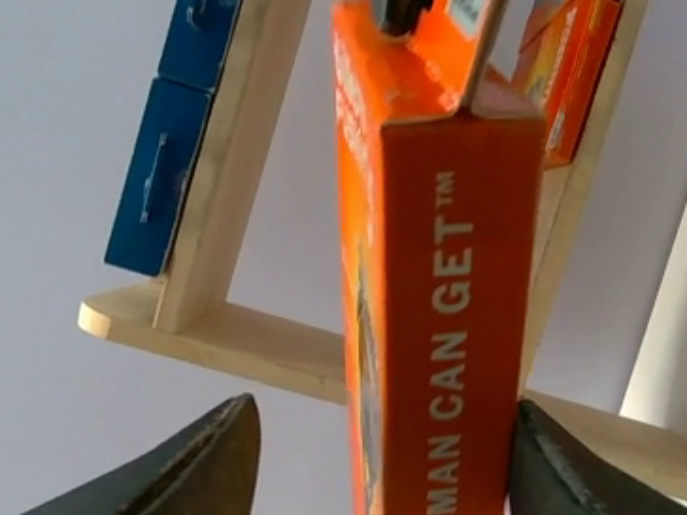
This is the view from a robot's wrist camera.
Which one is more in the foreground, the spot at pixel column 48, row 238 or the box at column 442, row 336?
the box at column 442, row 336
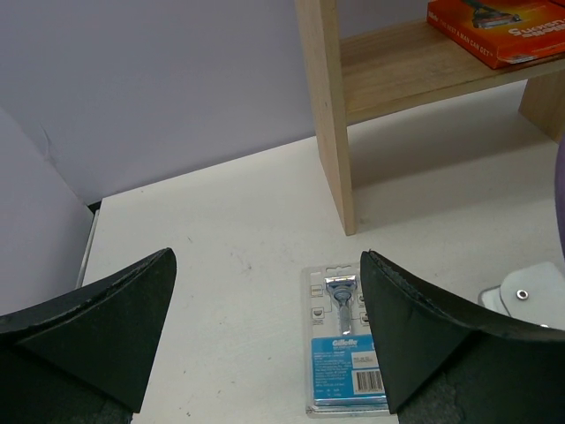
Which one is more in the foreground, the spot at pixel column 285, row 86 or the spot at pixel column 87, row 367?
the spot at pixel column 87, row 367
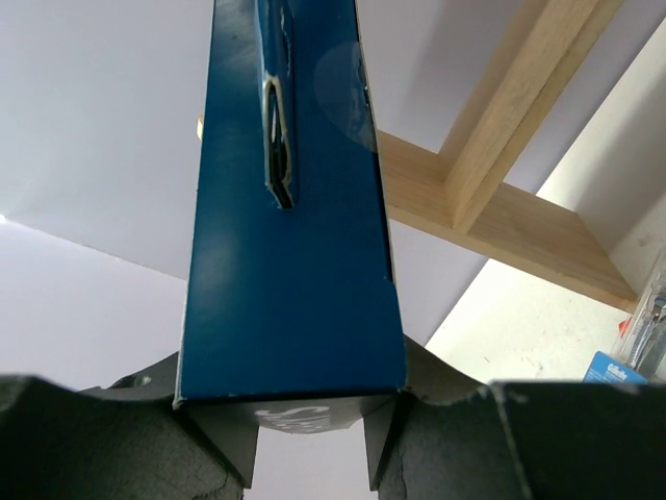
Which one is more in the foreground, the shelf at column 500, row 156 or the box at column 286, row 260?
the box
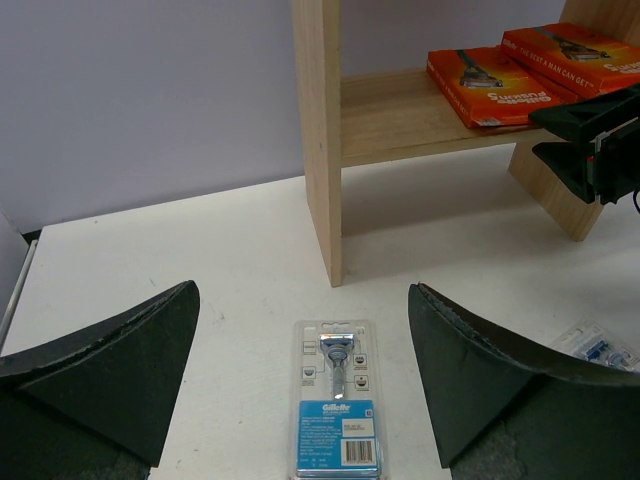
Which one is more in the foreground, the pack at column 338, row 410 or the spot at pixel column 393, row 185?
the pack at column 338, row 410
